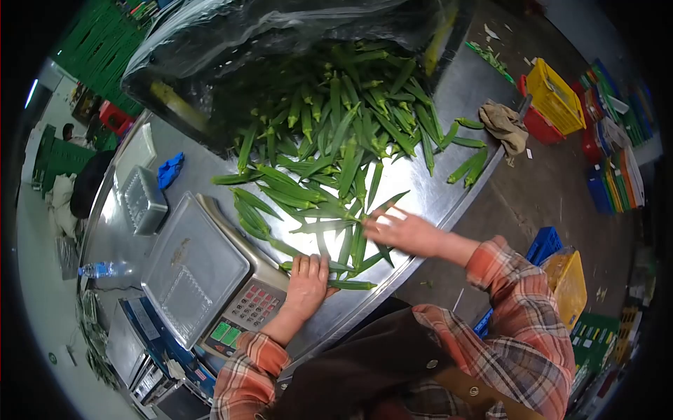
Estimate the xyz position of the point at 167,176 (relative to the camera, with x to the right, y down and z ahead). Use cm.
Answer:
(-52.5, -10.4, 49.3)

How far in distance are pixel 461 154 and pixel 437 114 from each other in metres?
0.122

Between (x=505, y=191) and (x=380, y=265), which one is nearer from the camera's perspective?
(x=380, y=265)

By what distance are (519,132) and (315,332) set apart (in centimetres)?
75.9

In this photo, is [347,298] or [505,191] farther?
[505,191]

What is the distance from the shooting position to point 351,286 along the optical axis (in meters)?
0.454

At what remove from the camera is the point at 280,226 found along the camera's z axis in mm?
490

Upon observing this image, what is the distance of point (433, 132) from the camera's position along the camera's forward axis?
18.89 inches

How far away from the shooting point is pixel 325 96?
455 millimetres

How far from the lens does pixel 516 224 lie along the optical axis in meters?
1.206

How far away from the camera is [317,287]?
0.388 metres

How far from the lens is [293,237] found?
0.481 meters

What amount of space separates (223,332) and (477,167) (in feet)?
2.528

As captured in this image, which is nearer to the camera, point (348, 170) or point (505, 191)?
point (348, 170)

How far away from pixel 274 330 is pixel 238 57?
2.287 feet

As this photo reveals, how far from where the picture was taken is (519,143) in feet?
1.389

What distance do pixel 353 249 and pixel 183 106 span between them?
1.568ft

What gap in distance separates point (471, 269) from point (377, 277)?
0.211 metres

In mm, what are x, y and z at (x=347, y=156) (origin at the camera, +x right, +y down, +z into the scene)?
(13, -117, 455)

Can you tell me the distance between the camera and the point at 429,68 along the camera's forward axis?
42.8cm

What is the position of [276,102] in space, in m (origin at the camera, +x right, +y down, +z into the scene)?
(-0.152, -0.255, 0.450)
